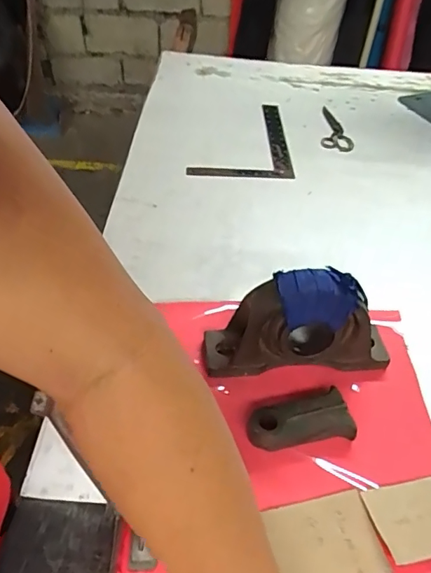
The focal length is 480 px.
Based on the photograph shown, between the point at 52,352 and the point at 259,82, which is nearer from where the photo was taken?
the point at 52,352

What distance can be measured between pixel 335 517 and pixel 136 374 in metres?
0.305

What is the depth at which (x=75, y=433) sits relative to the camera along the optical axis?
255 millimetres

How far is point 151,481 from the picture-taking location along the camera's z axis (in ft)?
0.833

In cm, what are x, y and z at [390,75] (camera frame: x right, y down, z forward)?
(47.4, -57.3, 130.5)

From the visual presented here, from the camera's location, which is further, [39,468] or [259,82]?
[259,82]

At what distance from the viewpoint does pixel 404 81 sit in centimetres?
128.6

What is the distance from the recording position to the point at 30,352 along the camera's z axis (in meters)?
0.227

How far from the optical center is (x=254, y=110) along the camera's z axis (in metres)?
1.119

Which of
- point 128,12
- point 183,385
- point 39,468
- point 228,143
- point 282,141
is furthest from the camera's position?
point 128,12

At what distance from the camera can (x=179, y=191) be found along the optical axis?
1.211 m

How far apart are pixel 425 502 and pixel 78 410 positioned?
36.9cm

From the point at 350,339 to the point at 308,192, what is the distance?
0.424 metres

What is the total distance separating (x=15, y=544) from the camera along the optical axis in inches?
17.12

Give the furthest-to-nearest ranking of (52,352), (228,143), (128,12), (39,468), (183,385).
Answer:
1. (128,12)
2. (228,143)
3. (39,468)
4. (183,385)
5. (52,352)

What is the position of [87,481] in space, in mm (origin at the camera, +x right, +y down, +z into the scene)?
(-130, 198, 475)

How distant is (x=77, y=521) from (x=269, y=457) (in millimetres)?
197

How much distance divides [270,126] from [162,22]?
1498 millimetres

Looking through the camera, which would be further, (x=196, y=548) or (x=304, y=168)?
(x=304, y=168)

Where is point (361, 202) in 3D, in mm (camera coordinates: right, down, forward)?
(271, -155, 886)

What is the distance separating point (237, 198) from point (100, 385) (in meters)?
0.870

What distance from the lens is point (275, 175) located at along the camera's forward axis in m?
0.902

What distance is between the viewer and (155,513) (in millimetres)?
256
